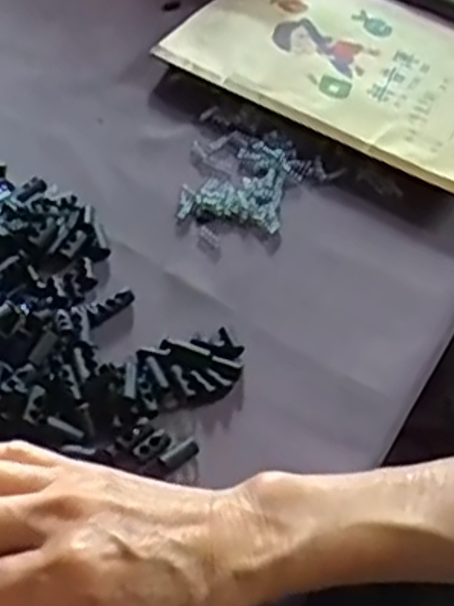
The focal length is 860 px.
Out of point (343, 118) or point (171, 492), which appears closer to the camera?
point (171, 492)

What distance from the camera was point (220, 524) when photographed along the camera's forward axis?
0.322 metres

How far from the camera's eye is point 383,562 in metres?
0.327

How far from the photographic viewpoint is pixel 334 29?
56.8 cm

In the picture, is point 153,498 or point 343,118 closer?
point 153,498

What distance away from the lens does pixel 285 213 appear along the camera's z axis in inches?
18.93

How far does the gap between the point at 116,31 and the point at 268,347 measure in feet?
0.817

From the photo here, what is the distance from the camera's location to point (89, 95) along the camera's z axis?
521 mm

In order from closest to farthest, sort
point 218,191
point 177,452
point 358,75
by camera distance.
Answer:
point 177,452
point 218,191
point 358,75

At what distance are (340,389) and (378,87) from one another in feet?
0.702

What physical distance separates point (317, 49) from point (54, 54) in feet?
0.538

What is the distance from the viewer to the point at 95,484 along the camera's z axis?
12.65 inches

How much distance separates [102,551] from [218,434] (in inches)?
4.48

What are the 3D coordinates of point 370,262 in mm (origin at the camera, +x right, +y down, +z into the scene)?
(79, -22, 476)

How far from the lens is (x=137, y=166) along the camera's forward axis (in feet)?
1.636

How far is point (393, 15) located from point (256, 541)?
1.280 ft

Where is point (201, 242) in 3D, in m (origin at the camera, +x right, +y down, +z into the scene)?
(-0.014, -0.032, 0.465)

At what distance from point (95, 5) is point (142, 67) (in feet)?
0.254

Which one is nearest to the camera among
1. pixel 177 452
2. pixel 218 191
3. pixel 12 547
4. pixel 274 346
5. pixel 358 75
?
pixel 12 547

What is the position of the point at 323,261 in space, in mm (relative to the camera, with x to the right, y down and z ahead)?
(53, -23, 475)

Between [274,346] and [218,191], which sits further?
[218,191]

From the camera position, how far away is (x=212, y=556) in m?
0.314

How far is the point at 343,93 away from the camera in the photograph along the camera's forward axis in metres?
0.529
